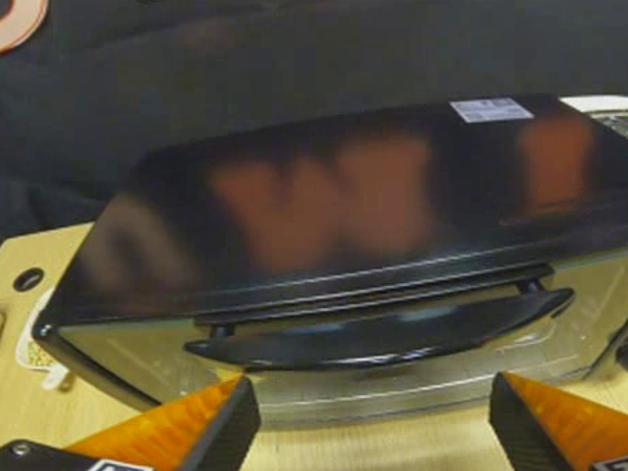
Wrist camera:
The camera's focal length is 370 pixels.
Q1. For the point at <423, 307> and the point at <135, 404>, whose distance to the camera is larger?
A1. the point at <135, 404>

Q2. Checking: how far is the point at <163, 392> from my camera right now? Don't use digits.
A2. twenty-one centimetres

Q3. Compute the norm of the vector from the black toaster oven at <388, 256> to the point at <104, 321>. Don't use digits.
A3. fifteen centimetres

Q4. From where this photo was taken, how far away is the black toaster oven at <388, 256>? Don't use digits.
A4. sixteen centimetres

